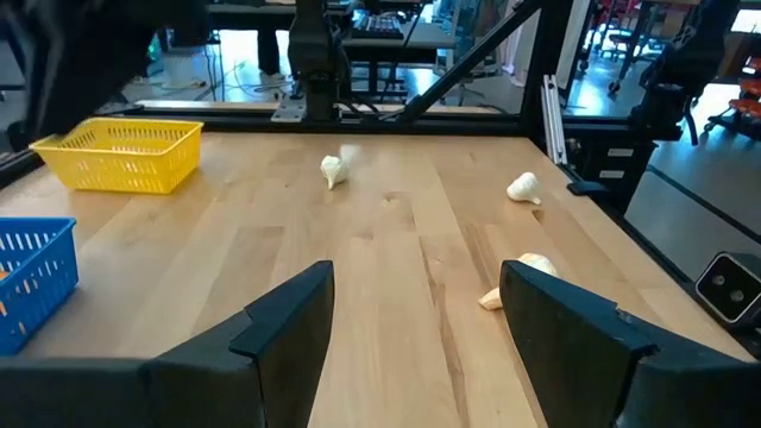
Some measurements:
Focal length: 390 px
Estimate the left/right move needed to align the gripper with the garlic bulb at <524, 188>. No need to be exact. 16cm right
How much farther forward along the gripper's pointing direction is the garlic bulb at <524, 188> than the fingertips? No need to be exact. Approximately 36cm
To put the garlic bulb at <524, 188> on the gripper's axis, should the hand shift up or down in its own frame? Down
